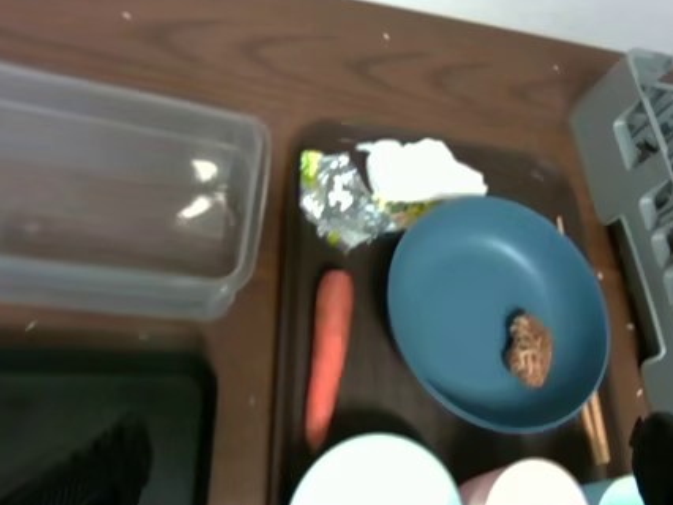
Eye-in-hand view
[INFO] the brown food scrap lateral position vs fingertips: Right by 11.4 cm.
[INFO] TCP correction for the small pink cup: Right by 8.9 cm / down by 23.5 cm.
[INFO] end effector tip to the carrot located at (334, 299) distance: 30.8 cm.
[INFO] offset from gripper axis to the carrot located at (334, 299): Left by 4.8 cm / down by 13.3 cm.
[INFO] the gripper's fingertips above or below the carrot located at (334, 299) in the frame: Below.
